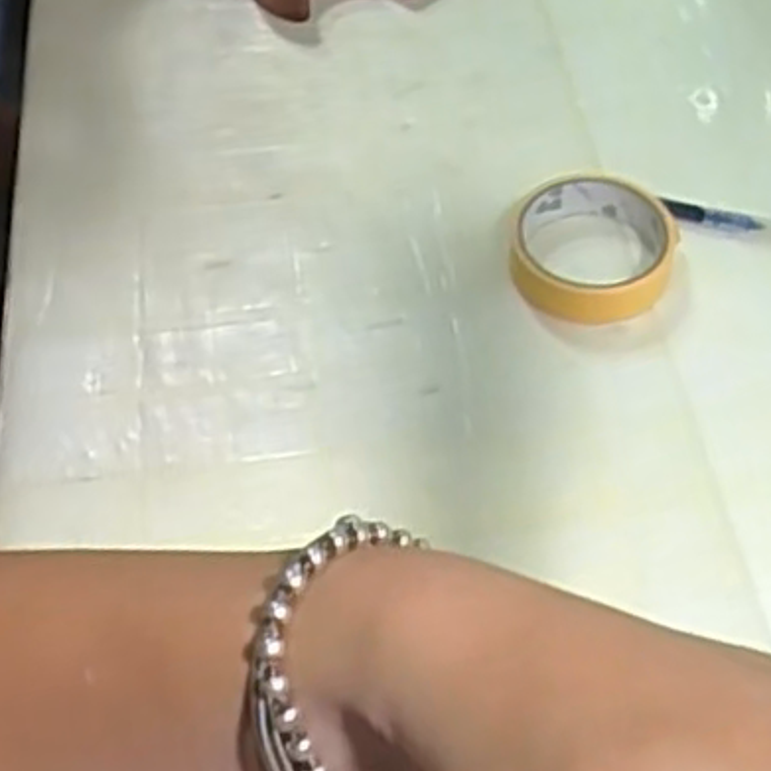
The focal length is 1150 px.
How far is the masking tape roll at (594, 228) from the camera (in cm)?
60.0
